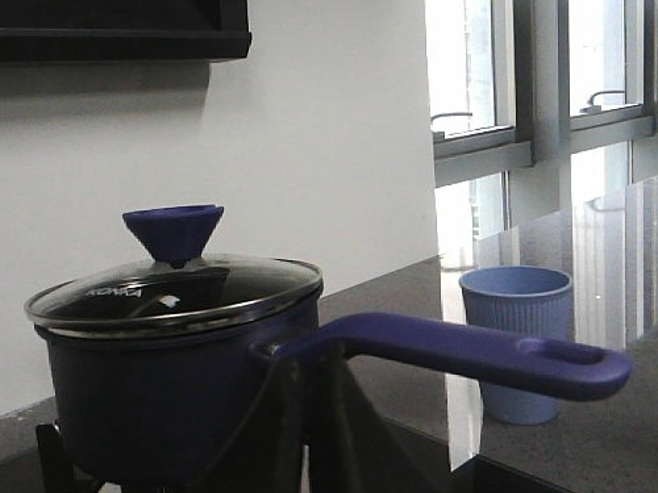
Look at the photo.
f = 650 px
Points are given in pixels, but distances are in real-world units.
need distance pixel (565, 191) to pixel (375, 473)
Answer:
1952 millimetres
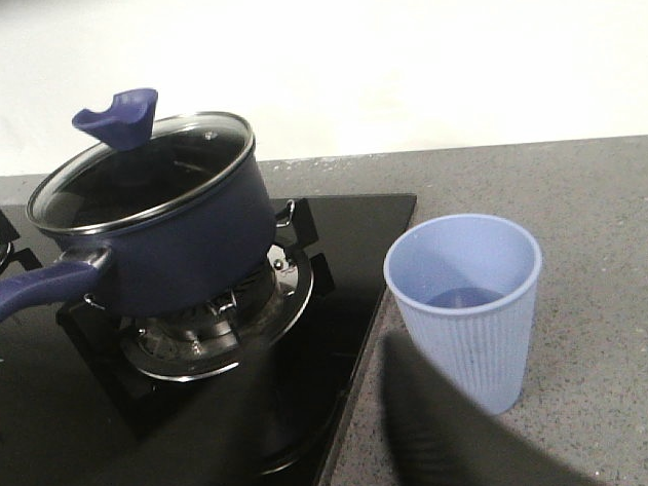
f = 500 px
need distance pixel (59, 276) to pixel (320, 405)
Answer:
183 millimetres
